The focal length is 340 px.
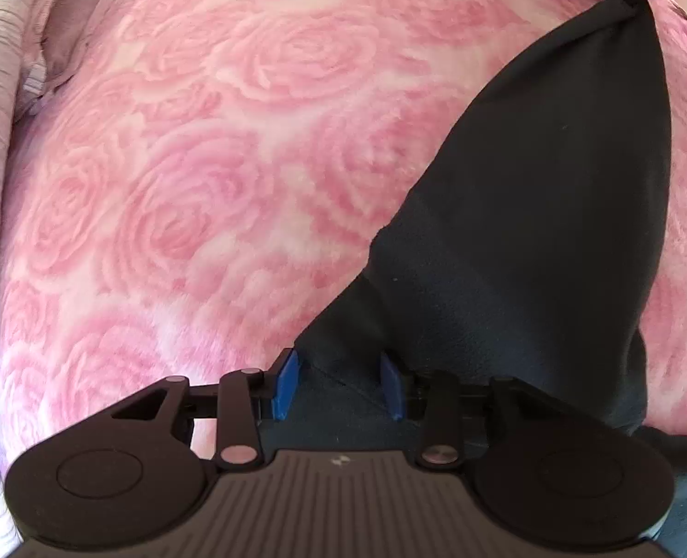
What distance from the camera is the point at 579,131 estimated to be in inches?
5.72

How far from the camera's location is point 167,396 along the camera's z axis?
0.262 feet

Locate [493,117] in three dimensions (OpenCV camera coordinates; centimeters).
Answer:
(8.1, -8.7, 15.7)

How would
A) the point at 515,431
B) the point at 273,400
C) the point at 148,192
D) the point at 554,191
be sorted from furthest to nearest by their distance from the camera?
the point at 148,192, the point at 554,191, the point at 273,400, the point at 515,431

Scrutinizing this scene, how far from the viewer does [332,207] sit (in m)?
0.179

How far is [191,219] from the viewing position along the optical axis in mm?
190

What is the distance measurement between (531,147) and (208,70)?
23.4 centimetres

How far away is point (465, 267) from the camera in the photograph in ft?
0.485

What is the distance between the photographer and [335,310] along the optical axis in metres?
0.164

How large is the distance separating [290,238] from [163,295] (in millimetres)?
85

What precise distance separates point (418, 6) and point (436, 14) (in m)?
0.018

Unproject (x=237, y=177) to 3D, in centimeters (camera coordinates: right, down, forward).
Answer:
(-6.3, -6.0, 19.2)

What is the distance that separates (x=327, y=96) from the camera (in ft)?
0.642

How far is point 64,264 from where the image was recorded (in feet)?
0.674

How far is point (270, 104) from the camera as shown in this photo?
20.0cm

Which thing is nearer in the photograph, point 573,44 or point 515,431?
point 515,431

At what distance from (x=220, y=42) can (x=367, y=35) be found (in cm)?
12.4

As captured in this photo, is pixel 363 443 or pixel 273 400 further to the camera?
pixel 363 443

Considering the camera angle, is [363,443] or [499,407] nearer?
[499,407]

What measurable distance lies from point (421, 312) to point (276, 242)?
0.275ft

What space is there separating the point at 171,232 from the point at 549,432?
20.9cm

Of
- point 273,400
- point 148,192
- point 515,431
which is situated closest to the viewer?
point 515,431

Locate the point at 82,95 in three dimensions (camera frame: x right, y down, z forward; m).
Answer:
(-0.277, -0.194, 0.245)
